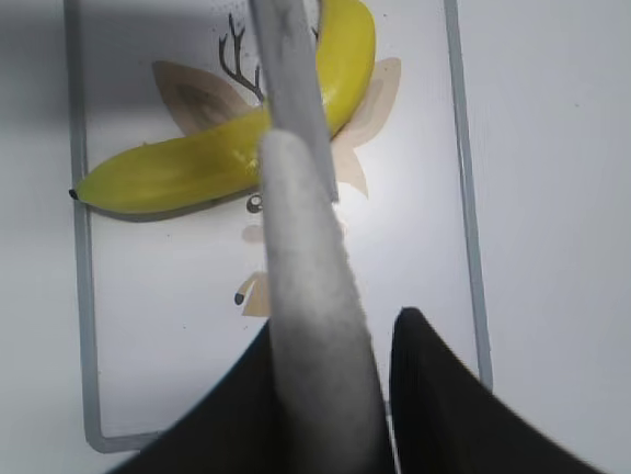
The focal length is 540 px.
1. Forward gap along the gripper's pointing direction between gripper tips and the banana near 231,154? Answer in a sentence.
Along the gripper's pointing direction, the banana near 231,154 lies ahead of the fingertips by 0.17 m.
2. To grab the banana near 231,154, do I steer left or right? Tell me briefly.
The banana near 231,154 lies to the gripper's left.
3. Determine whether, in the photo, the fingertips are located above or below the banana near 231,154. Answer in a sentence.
In the photo, the fingertips are below the banana near 231,154.
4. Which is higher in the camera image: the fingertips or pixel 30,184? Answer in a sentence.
Pixel 30,184 is higher in the camera image.
